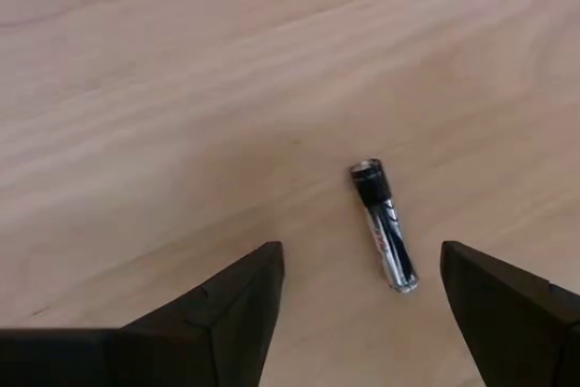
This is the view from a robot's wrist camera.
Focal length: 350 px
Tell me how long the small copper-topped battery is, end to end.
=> Approx. 44mm
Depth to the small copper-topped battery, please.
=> Approx. 103mm
